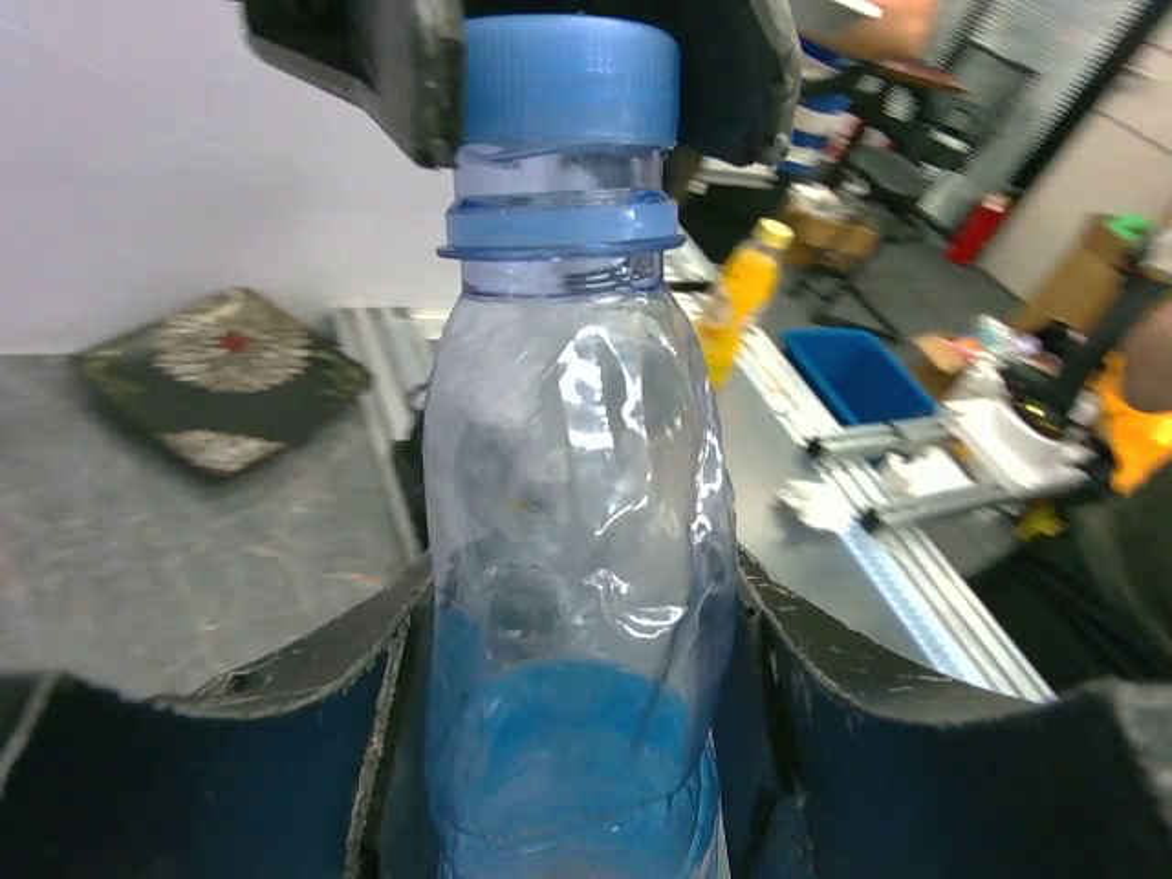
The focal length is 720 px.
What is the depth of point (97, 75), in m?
0.55
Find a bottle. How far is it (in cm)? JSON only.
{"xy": [579, 495], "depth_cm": 8.9}
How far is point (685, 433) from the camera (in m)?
0.10
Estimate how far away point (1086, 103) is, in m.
3.29
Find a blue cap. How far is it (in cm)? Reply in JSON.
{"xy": [546, 77], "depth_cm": 7.7}
